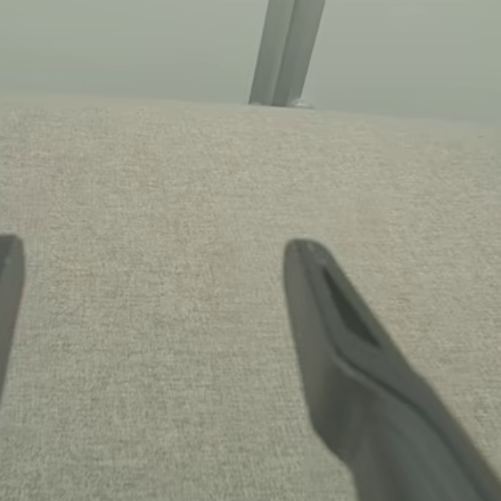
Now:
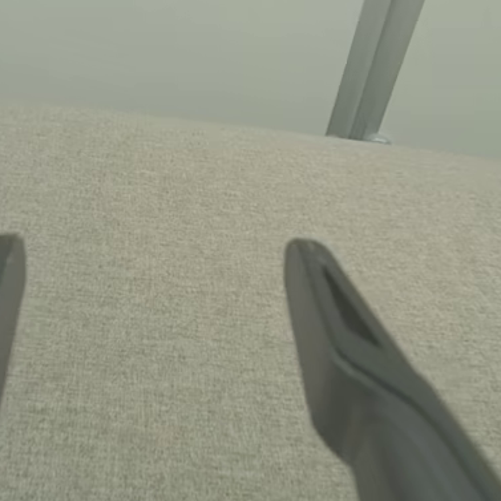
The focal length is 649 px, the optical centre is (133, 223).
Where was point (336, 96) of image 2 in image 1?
[256, 63]
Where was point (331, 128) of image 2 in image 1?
[254, 96]
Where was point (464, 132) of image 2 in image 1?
[384, 91]
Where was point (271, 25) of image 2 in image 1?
out of view
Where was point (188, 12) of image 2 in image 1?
out of view
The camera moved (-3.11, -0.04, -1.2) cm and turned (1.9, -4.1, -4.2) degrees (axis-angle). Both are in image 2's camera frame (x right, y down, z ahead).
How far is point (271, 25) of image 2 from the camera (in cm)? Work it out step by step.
Same point in image 1: out of view, so can't triangulate
Estimated depth ≈ 74.7 cm
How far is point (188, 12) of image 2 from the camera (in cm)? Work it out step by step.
Same point in image 1: out of view, so can't triangulate
Estimated depth ≈ 74.0 cm
